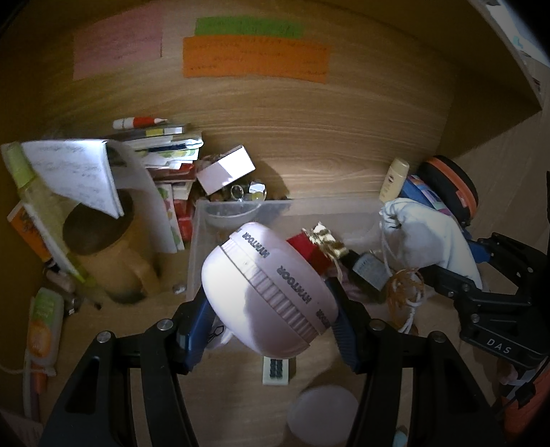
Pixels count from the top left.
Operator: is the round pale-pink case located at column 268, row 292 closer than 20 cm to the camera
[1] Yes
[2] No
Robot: 1
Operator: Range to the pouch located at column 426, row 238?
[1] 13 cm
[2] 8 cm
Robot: 1
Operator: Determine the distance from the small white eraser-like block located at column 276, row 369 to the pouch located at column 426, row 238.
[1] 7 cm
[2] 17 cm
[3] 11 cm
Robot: 2
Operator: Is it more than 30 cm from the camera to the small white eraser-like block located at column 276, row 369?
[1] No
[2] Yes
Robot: 1
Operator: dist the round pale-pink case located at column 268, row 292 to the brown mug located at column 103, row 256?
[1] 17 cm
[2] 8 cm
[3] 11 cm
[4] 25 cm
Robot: 1
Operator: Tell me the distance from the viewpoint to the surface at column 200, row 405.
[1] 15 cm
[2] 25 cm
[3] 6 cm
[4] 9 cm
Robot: 1
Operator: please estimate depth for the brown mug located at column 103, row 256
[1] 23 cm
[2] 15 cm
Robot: 2
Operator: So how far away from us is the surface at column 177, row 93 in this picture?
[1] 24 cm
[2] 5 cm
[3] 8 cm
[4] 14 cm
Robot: 1
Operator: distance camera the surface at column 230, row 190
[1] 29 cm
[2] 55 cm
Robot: 1
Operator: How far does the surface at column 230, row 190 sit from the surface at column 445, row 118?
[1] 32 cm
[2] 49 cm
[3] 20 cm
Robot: 2
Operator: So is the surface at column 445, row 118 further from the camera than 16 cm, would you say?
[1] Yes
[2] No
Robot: 1
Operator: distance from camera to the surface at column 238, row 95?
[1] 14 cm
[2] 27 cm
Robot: 2
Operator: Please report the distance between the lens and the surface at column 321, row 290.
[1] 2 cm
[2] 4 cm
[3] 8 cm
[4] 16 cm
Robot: 3
